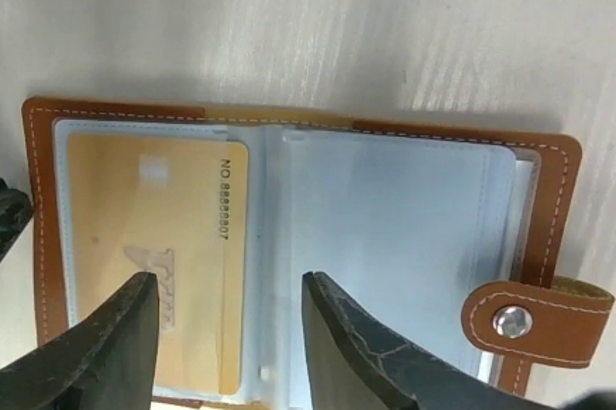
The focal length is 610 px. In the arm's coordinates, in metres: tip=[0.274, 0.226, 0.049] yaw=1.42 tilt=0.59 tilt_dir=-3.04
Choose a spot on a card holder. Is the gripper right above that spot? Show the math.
Card holder: at (227, 197)
Going straight down, the gripper lands at: (248, 237)
Offset right in the picture ≈ -0.006 m
Offset up in the picture ≈ 0.012 m
Picture right, in the arm's axes = (cos(yaw), sin(yaw)) = (cos(1.42), sin(1.42)) = (0.150, 0.989)
Picture up, in the arm's axes = (-sin(yaw), cos(yaw)) = (-0.989, 0.150)
Move = offset right × picture right + offset up × picture up = -0.006 × (0.150, 0.989) + 0.012 × (-0.989, 0.150) = (-0.013, -0.004) m
Target = tip + move = (0.274, 0.226) + (-0.013, -0.004) = (0.261, 0.222) m
Length of the move = √((-0.013)² + (-0.004)²) = 0.014 m
Lined up (within 0.02 m)? 0.014 < 0.02, so yes
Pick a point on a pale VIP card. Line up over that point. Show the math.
Pale VIP card: at (157, 188)
Going straight down, the gripper lands at: (248, 237)
Offset right in the picture ≈ -0.026 m
Offset up in the picture ≈ 0.014 m
Picture right, in the arm's axes = (cos(yaw), sin(yaw)) = (cos(1.42), sin(1.42)) = (0.150, 0.989)
Picture up, in the arm's axes = (-sin(yaw), cos(yaw)) = (-0.989, 0.150)
Move = offset right × picture right + offset up × picture up = -0.026 × (0.150, 0.989) + 0.014 × (-0.989, 0.150) = (-0.018, -0.024) m
Target = tip + move = (0.274, 0.226) + (-0.018, -0.024) = (0.256, 0.202) m
Length of the move = √((-0.018)² + (-0.024)²) = 0.030 m
Lined up to begin with (within 0.02 m)? 0.030 ≥ 0.02, so no
